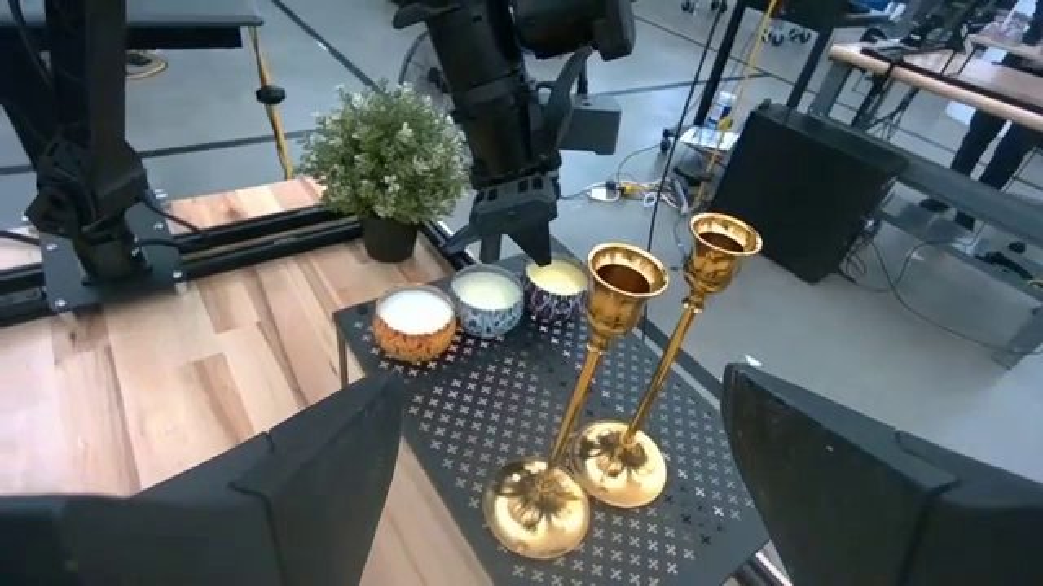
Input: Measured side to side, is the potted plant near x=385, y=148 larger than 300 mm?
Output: no
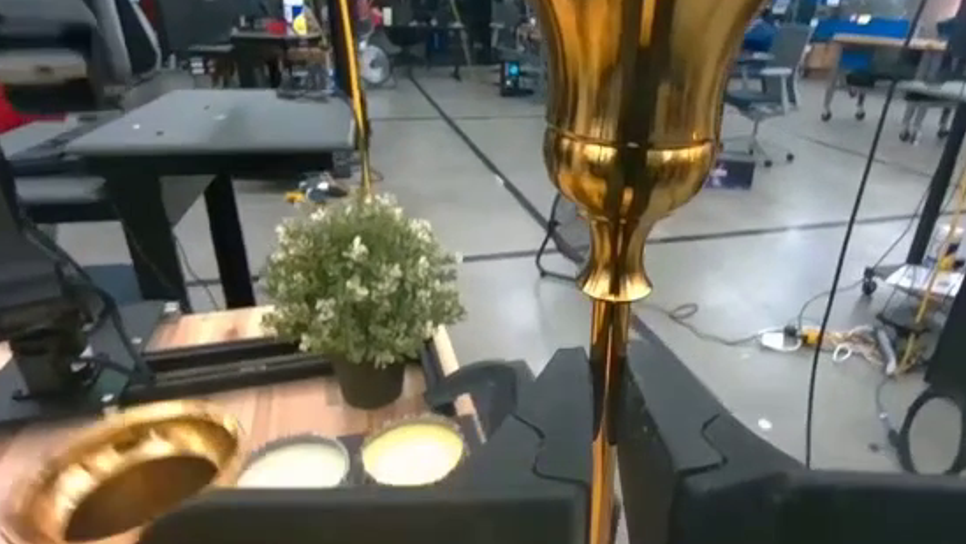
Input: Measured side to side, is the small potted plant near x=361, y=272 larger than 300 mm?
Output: no
